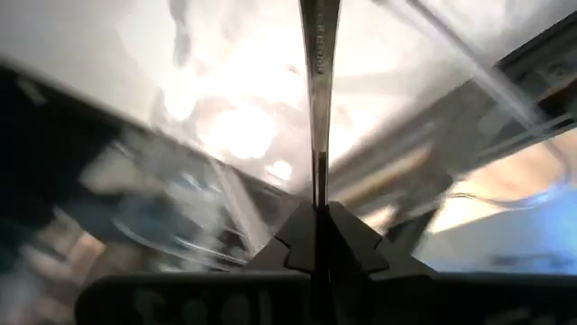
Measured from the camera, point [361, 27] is 16 centimeters away.
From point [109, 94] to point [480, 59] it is 27 centimeters.
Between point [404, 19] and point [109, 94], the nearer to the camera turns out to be point [404, 19].
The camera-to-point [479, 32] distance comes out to 15 centimeters.
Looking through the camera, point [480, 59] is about 16 centimeters away.
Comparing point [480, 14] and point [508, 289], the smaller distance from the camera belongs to point [508, 289].
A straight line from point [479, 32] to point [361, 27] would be 6 centimeters long.
